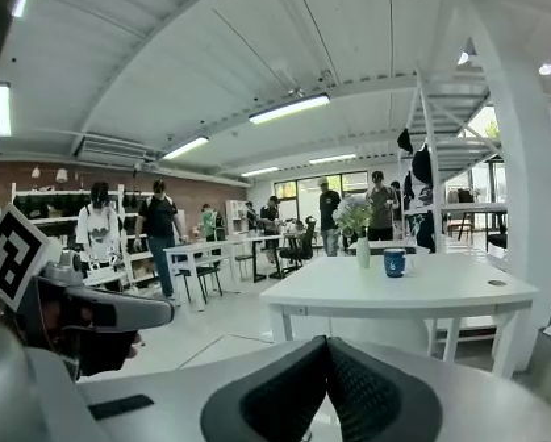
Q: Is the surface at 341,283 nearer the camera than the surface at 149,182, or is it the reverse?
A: The closer one is the surface at 341,283.
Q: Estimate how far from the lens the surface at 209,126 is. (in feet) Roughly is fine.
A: Around 13 feet.
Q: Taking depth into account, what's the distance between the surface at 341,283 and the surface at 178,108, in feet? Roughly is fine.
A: My estimate is 13 feet.
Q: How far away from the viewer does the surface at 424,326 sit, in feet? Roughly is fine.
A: The surface at 424,326 sits about 4 feet away.
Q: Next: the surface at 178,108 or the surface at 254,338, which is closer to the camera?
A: I'd say the surface at 254,338.
